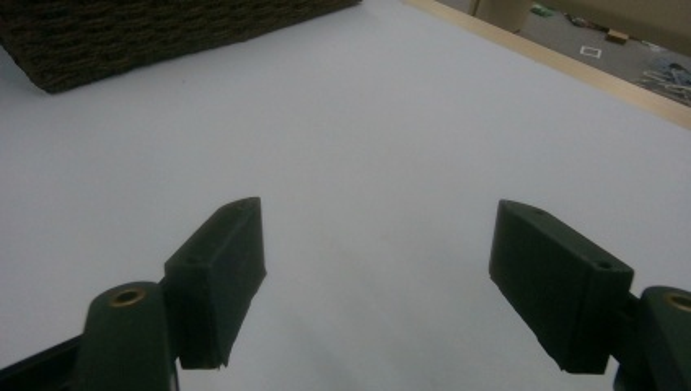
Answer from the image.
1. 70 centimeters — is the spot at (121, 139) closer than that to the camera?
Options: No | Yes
Yes
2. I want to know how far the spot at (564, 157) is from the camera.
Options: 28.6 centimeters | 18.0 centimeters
28.6 centimeters
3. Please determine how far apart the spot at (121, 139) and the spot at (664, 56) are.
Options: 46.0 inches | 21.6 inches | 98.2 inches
98.2 inches
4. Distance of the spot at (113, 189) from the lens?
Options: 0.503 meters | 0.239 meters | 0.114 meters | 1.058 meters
0.239 meters
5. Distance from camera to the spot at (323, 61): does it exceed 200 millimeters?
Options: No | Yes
Yes
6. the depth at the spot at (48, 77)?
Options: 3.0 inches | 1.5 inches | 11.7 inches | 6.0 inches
11.7 inches
